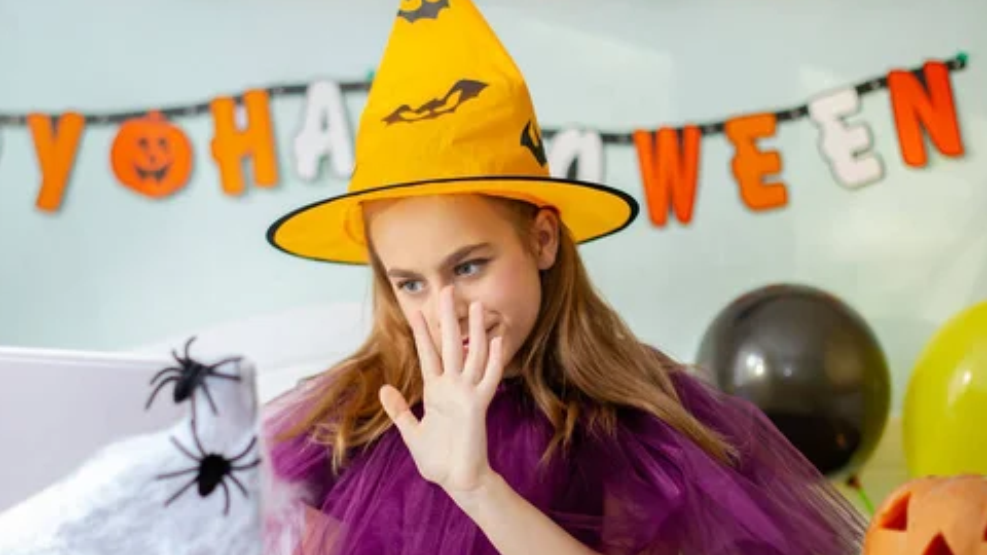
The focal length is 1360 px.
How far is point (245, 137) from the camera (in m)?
3.52
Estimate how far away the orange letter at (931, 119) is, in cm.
343.0
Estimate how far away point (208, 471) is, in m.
0.99
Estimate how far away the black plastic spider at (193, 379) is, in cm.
99.9
